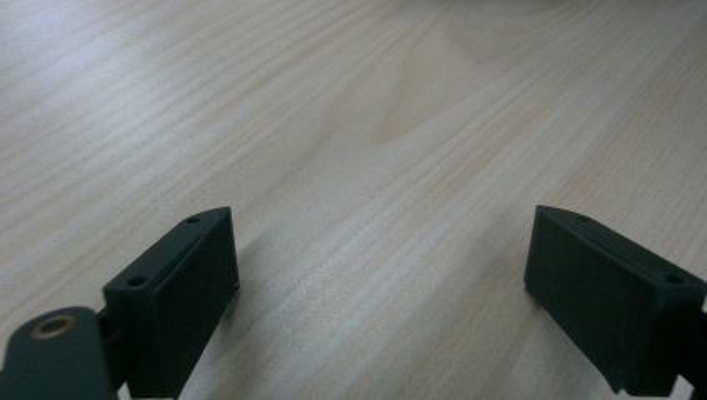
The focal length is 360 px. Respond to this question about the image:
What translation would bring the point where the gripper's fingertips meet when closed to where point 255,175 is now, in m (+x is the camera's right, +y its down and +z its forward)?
(-0.042, -0.016, 0.008)

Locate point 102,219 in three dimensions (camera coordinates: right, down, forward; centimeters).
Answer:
(-7.9, 0.6, 11.3)

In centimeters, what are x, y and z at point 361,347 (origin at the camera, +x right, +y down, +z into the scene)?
(0.2, 3.9, 9.6)

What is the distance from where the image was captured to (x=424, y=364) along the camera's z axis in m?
0.095

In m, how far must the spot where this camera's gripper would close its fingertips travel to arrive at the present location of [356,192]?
0.015

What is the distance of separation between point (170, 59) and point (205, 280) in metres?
0.114

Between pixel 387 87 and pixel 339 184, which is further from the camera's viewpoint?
pixel 387 87

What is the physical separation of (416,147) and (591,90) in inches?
3.09

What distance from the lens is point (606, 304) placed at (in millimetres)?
68

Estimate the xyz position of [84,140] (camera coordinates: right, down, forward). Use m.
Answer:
(-0.096, -0.021, 0.128)

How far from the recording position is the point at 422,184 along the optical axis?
0.121 metres

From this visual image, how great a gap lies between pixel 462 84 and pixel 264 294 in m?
0.108

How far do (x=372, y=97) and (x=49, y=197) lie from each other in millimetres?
116

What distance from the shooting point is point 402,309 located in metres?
0.101

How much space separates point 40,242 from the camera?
109mm

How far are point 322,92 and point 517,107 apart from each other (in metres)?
0.075

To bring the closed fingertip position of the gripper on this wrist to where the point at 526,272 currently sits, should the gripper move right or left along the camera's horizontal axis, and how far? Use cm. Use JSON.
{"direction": "right", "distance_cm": 4.0}

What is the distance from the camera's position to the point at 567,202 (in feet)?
0.389

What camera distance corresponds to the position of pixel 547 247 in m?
0.082

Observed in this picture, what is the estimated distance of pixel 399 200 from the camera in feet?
0.387

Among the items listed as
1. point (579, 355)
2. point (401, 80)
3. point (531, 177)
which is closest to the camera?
point (579, 355)

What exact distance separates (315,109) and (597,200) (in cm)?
10.3

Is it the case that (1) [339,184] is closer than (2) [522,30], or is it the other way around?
(1) [339,184]

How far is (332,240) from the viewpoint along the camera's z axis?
11.1 cm

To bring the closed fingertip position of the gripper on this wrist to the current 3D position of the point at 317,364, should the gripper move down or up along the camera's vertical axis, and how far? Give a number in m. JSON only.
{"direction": "down", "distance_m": 0.035}

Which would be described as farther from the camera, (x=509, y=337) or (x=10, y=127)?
(x=10, y=127)

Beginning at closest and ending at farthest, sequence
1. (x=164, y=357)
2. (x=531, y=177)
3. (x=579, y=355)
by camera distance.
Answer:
(x=164, y=357) → (x=579, y=355) → (x=531, y=177)
